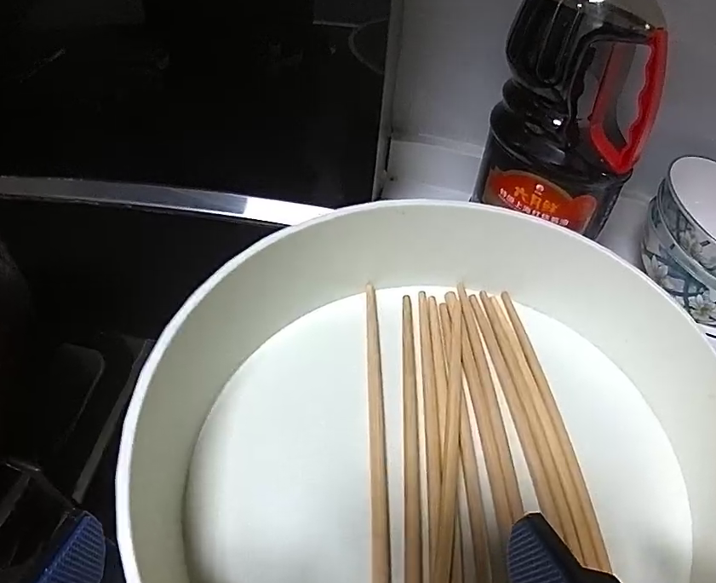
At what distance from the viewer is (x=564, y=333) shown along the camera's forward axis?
29.8cm

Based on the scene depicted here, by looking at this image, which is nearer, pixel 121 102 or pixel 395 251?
pixel 395 251

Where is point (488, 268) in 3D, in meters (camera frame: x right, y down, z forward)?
(0.076, -0.015, 0.302)

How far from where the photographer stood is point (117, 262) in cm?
34.7

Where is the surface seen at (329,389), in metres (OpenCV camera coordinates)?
(-0.014, 0.049, 0.258)

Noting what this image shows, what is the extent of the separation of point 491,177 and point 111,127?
283mm

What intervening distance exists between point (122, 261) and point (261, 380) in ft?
0.542

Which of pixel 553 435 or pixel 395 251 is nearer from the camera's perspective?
pixel 553 435

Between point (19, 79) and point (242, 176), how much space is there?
0.699 ft

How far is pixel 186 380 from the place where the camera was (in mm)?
218

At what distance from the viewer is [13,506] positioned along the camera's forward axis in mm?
174

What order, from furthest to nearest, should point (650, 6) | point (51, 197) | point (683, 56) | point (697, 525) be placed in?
1. point (51, 197)
2. point (683, 56)
3. point (650, 6)
4. point (697, 525)

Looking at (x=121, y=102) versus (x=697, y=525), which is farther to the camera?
(x=121, y=102)

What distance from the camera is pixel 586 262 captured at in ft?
0.913

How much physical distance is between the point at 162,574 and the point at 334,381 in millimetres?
131

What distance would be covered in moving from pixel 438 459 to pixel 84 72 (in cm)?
35.6

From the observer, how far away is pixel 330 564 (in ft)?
0.651

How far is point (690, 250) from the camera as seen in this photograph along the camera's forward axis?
310 millimetres

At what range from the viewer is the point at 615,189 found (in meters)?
0.304

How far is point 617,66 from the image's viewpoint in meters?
0.256

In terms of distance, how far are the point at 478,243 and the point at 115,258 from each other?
250 mm

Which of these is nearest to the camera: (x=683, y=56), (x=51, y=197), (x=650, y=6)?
(x=650, y=6)

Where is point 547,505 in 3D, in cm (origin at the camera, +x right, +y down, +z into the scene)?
(9.2, 9.7, 22.2)
